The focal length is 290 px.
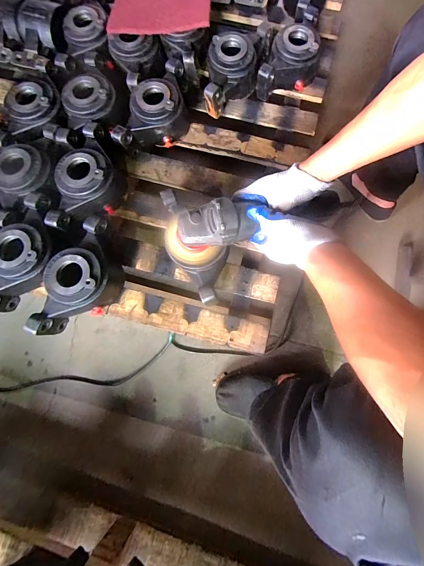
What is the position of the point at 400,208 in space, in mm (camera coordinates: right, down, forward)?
(478, -191, 653)

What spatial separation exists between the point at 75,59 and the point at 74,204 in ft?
1.19

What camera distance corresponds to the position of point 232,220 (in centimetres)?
42.3

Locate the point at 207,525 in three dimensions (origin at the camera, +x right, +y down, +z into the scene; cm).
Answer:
(0.1, 48.2, 66.6)

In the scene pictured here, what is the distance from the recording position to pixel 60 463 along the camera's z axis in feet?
2.33

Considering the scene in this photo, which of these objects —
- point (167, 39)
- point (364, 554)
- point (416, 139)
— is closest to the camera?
point (364, 554)

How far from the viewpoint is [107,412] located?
0.72 m

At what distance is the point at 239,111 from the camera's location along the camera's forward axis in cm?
65.9

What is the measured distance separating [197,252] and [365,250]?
0.46 metres

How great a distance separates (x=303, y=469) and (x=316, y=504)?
21 mm

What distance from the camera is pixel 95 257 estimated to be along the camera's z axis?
21.82 inches

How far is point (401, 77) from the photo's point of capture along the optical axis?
0.26 m

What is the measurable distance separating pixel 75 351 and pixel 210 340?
1.118 ft

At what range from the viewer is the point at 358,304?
0.25 m

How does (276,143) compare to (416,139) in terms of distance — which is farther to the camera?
(276,143)

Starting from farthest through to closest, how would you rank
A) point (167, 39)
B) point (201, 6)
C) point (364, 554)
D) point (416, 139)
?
1. point (167, 39)
2. point (201, 6)
3. point (416, 139)
4. point (364, 554)

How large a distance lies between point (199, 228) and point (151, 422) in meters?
0.47

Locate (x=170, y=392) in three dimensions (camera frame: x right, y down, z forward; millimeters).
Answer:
(-83, 234, 702)

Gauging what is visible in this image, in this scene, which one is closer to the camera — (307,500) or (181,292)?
(307,500)

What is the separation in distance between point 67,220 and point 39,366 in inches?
14.06

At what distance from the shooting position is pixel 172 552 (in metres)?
0.66

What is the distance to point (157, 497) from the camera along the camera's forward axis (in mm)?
687
